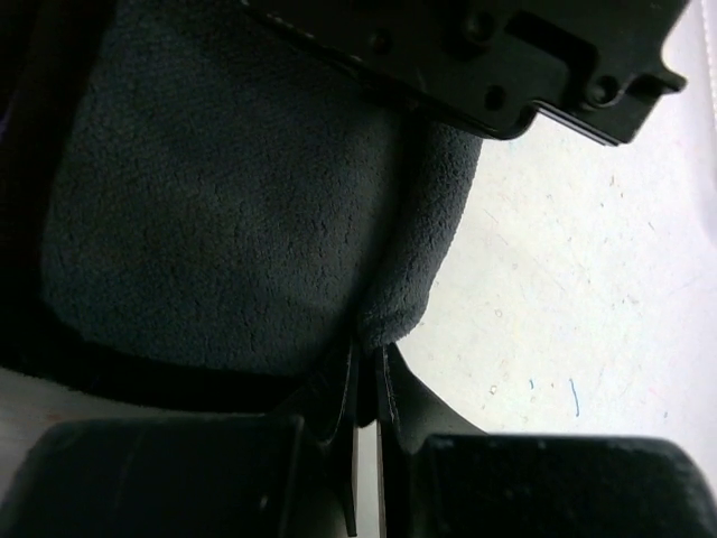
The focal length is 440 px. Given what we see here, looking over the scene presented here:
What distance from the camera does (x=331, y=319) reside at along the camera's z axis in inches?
5.21

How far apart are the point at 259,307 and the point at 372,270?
0.036 metres

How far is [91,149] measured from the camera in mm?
105

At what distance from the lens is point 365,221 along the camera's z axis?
138mm

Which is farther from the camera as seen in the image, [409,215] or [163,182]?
[409,215]

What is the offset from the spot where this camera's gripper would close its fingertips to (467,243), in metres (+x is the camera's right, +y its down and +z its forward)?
(0.045, -0.032, 0.045)

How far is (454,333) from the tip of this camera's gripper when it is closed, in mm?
58

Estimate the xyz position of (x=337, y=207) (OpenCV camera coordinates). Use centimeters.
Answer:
(-0.9, -2.1, 13.6)

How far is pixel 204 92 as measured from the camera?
11.9 cm

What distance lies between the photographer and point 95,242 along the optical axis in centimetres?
10.4

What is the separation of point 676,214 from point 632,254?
0.085 metres

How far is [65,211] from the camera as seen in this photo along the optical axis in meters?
0.101

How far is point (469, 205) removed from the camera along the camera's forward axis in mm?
194

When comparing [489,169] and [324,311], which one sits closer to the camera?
[324,311]

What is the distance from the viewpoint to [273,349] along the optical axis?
0.127 meters

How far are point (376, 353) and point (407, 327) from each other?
30 millimetres

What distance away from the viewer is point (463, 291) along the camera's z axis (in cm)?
19.3

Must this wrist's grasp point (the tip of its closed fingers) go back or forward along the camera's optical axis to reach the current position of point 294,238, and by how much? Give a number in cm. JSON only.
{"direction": "back", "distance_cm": 1.9}

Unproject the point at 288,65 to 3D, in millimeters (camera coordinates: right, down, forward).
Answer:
(-23, -62, 129)

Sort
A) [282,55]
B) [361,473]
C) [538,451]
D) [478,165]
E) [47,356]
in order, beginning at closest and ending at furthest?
[538,451] < [47,356] < [282,55] < [361,473] < [478,165]

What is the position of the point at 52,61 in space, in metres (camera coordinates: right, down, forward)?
(-0.072, -0.049, 0.100)

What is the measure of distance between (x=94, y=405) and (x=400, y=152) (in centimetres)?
11.1

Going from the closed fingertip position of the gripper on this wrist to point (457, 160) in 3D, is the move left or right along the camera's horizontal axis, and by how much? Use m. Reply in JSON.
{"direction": "right", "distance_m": 0.030}

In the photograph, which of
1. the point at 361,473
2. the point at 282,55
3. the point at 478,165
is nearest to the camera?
the point at 282,55

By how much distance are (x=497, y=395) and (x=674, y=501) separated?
0.629 ft

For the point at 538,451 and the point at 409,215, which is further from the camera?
the point at 409,215

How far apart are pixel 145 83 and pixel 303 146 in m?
0.045
